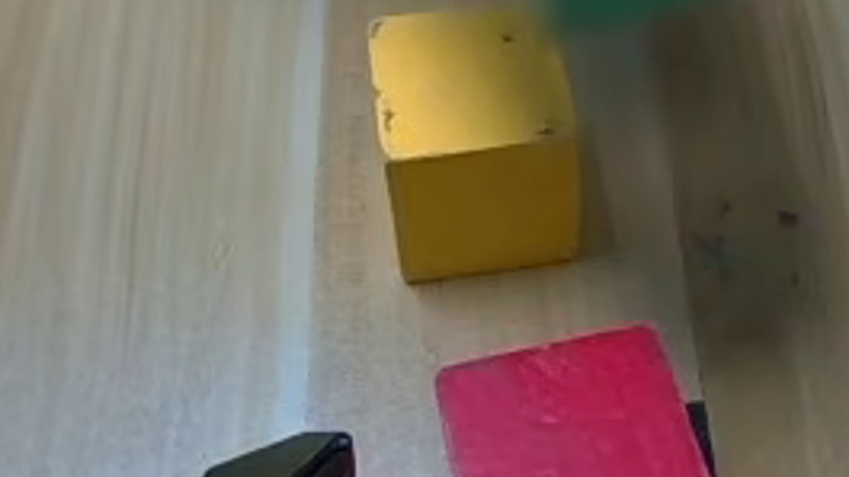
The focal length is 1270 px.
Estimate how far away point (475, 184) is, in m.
0.249
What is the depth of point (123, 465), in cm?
24.2
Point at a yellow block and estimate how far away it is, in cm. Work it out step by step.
Location: (475, 94)
Endpoints: (462, 11), (494, 268)
Size in the image = sqrt((494 - 462)**2 + (268 - 11)**2) = 259 px
Physical size ~ 5.3 cm
Distance = focal length * physical size / size in the image = 1270 * 5.3 / 259 = 26.0 cm
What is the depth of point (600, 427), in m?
0.203
